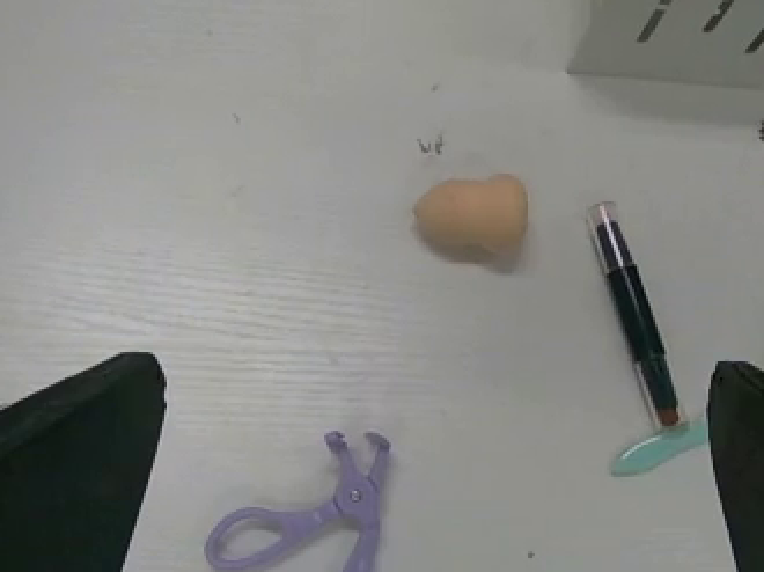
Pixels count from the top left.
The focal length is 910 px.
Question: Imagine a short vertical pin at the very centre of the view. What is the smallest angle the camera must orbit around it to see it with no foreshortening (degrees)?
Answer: about 70°

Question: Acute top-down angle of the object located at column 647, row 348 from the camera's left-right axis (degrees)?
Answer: about 76°

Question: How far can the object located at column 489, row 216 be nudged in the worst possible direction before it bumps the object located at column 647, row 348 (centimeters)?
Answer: about 4 cm

